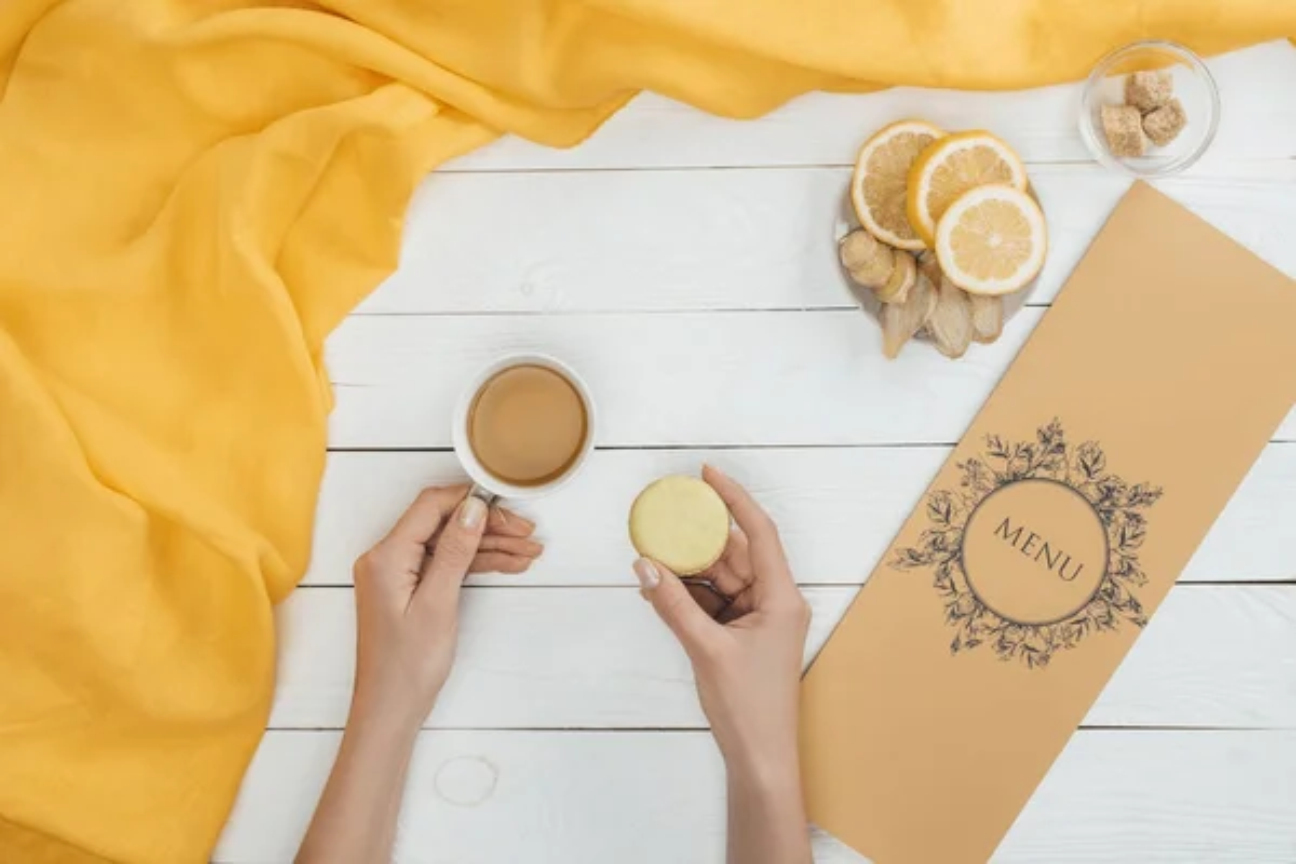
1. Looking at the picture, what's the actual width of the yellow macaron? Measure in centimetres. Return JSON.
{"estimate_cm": 5.4}
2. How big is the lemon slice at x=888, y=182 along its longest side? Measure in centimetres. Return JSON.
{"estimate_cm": 7.0}
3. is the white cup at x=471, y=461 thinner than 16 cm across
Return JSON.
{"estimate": true}
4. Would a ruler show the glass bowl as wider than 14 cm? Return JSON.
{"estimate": false}
